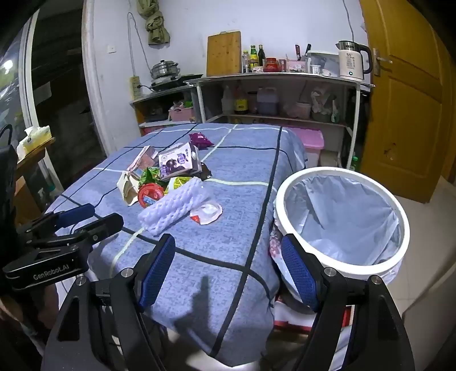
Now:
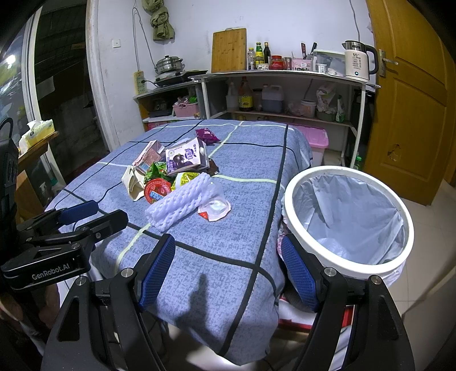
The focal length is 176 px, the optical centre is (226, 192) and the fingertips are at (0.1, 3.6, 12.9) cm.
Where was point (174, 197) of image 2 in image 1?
[166, 201]
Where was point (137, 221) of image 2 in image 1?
[131, 225]
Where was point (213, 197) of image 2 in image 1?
[204, 201]
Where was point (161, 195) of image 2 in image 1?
[154, 199]
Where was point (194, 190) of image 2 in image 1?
[186, 194]
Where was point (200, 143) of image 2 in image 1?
[192, 148]
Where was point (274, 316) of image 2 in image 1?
[269, 318]
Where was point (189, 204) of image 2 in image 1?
[181, 208]
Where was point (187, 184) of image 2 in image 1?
[179, 188]
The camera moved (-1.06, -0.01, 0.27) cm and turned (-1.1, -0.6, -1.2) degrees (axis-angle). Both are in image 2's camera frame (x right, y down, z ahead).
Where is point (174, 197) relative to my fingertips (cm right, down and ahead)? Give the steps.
Same point in image 1: (166, 201)
Lens distortion: small
With the camera's turn undone = (166, 201) rotated by (1.1, 0.6, 1.2) degrees = (168, 196)
Parallax in x = 168 - 174 = -6 px, too small to triangulate
Depth by eye ≈ 23.2 cm
Right of the camera ≈ -7.1 cm
Down from the camera ≈ 0.7 cm
From the fingertips = (right, down, depth) - fingertips = (-7.1, 0.7, 23.2) - (0.1, 3.6, 12.9) = (-7.2, -2.9, 10.3) cm
Between the fingers? no
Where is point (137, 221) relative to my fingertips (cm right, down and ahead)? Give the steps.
Same point in image 1: (131, 225)
Lens distortion: too large to triangulate
Depth by eye ≈ 24.0 cm
Right of the camera ≈ -13.5 cm
Down from the camera ≈ 4.4 cm
From the fingertips = (right, down, depth) - fingertips = (-13.5, 4.4, 24.0) - (0.1, 3.6, 12.9) = (-13.6, 0.8, 11.1) cm
Between the fingers? no
